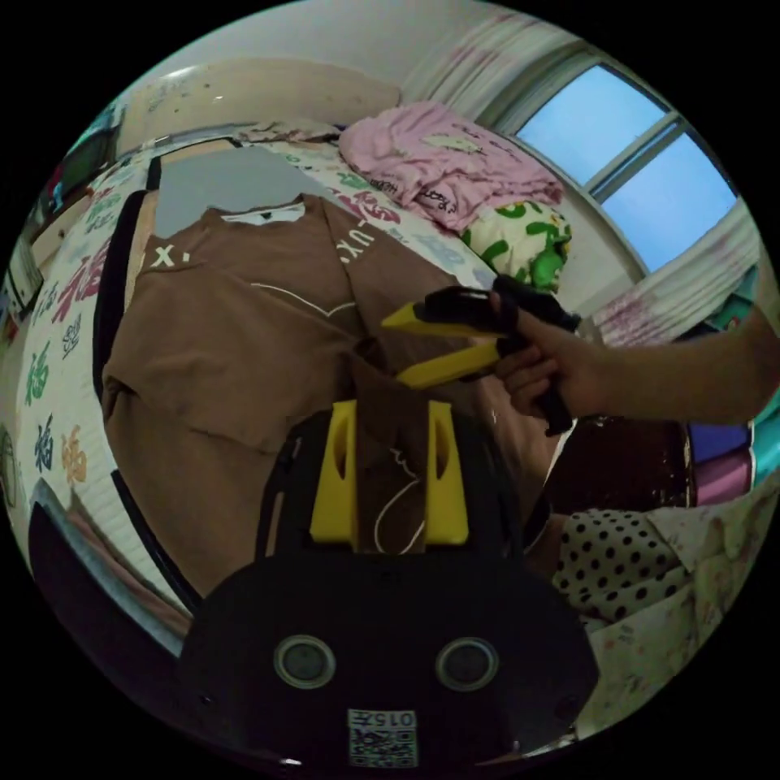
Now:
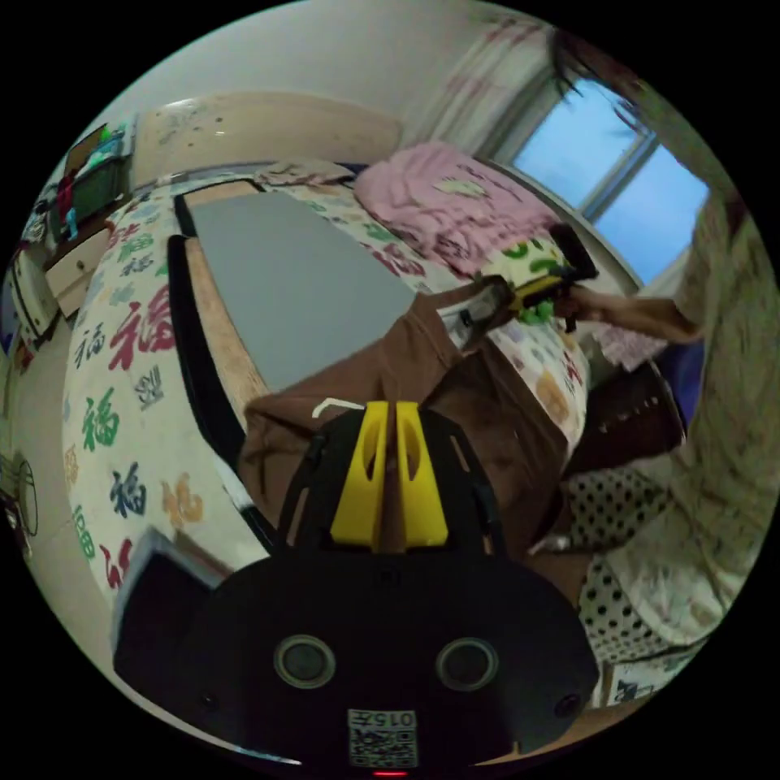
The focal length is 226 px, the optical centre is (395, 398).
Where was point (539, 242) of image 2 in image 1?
[538, 206]
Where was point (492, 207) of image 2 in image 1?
[486, 163]
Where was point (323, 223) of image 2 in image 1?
[293, 171]
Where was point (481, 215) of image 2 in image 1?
[472, 169]
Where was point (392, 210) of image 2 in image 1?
[373, 161]
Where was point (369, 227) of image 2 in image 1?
[344, 176]
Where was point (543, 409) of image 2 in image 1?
hidden
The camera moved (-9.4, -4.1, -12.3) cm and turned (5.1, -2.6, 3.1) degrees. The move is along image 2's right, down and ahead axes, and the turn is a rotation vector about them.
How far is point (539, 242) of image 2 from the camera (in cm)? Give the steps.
Same point in image 1: (538, 206)
Lens distortion: too large to triangulate
Depth by eye ≈ 80.0 cm
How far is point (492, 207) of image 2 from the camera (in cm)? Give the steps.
Same point in image 1: (486, 163)
Lens distortion: too large to triangulate
Depth by eye ≈ 74.2 cm
